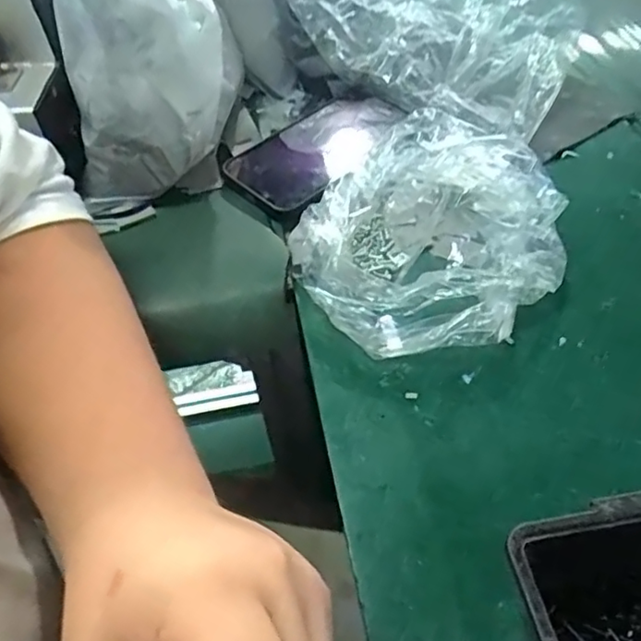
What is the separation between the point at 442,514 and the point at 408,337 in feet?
0.329

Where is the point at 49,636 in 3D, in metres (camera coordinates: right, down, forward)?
(-0.102, 0.119, 0.229)

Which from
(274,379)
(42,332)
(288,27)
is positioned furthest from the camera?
(288,27)

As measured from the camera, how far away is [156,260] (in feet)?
1.344

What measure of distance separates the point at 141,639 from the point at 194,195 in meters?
0.326

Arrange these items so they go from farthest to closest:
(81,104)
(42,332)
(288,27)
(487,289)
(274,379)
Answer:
1. (288,27)
2. (274,379)
3. (81,104)
4. (487,289)
5. (42,332)

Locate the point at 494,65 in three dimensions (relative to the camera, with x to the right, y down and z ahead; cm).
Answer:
(15.1, -22.1, 52.5)

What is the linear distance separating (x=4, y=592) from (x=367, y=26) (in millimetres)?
478

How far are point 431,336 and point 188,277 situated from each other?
0.167 metres

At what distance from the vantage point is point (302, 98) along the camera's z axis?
0.519m

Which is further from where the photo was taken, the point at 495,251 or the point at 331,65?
the point at 331,65

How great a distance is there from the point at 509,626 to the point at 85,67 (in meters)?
0.387

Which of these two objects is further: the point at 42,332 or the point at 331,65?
the point at 331,65

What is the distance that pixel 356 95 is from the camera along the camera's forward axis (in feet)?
1.625

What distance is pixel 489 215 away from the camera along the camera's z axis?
1.238 ft

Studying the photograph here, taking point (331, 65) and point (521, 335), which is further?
point (331, 65)

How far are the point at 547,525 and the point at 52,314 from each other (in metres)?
0.230

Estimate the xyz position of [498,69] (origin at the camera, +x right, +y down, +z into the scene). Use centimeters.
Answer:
(15.2, -21.4, 51.7)

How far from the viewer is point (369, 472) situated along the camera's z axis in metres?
0.307

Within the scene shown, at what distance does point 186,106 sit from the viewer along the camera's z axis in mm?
417

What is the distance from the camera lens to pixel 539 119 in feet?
1.603

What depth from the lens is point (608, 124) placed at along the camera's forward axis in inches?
18.69

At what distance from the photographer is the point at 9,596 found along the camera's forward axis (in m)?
0.224
